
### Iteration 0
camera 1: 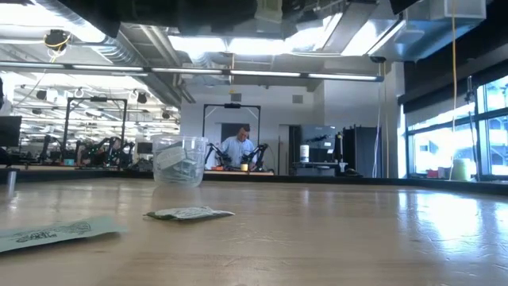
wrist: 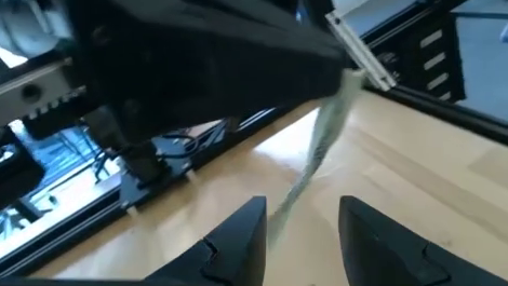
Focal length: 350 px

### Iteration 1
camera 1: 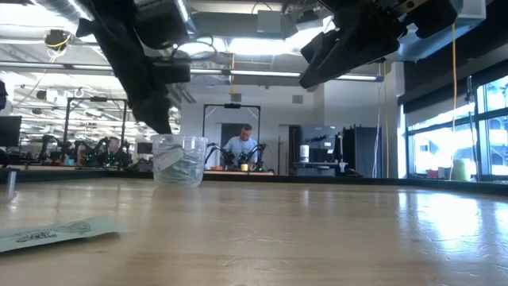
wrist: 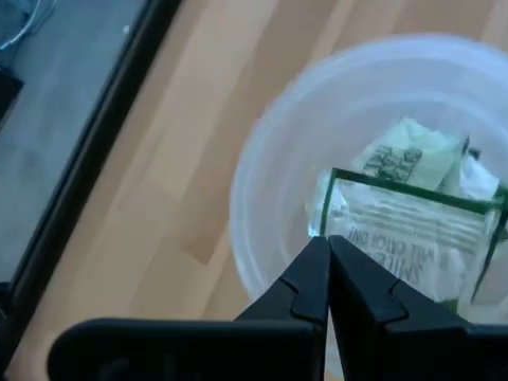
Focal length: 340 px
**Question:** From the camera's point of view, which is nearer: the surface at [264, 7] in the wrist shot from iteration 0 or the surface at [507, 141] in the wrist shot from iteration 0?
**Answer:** the surface at [264, 7] in the wrist shot from iteration 0

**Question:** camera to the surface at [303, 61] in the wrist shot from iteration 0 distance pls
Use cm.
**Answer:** 9.7 cm

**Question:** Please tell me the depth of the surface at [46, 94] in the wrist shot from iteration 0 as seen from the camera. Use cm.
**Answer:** 11.6 cm

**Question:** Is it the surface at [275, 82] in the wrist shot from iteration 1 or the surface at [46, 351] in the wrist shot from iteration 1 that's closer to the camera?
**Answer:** the surface at [275, 82] in the wrist shot from iteration 1

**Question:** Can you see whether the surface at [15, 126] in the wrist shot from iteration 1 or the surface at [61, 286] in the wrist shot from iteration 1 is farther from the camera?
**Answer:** the surface at [15, 126] in the wrist shot from iteration 1

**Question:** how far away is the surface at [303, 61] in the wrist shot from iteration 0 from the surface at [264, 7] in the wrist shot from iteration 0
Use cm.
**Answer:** 3.0 cm

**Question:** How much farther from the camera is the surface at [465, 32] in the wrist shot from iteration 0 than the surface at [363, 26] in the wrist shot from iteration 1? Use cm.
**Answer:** 179.9 cm

